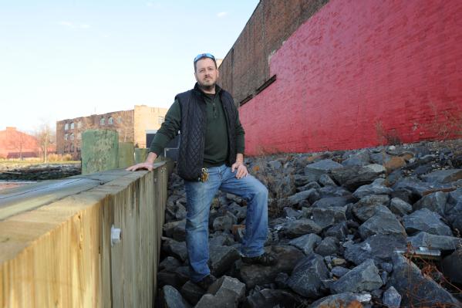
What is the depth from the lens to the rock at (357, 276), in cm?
232.4
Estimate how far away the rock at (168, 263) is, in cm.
362.7
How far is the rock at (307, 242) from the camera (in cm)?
327.1
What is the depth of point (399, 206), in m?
3.60
